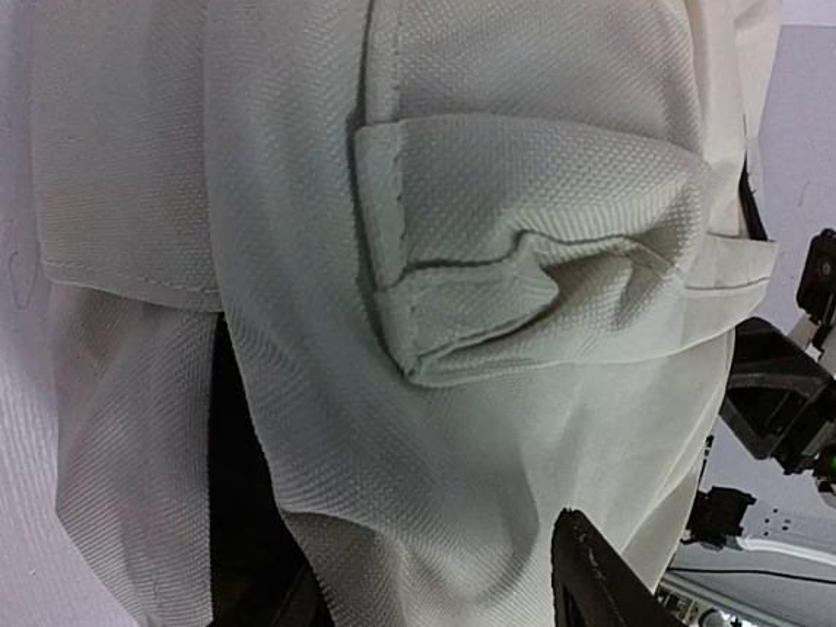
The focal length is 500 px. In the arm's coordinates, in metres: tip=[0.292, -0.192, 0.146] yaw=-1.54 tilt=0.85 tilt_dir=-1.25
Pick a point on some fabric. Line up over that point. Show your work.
Fabric: at (453, 158)
Where the gripper would land: (456, 530)
Offset right in the image ≈ 0.006 m
Offset up in the image ≈ 0.073 m
Image right, in the arm's axes = (cos(yaw), sin(yaw)) = (cos(-1.54), sin(-1.54)) = (0.031, -1.000)
Image up, in the arm's axes = (-sin(yaw), cos(yaw)) = (1.000, 0.031)
Move = offset right × image right + offset up × image up = 0.006 × (0.031, -1.000) + 0.073 × (1.000, 0.031) = (0.073, -0.004) m
Target = tip + move = (0.292, -0.192) + (0.073, -0.004) = (0.365, -0.196) m
Length of the move = √(0.073² + (-0.004)²) = 0.073 m
Lined up already (within 0.02 m)? 0.073 ≥ 0.02, so no
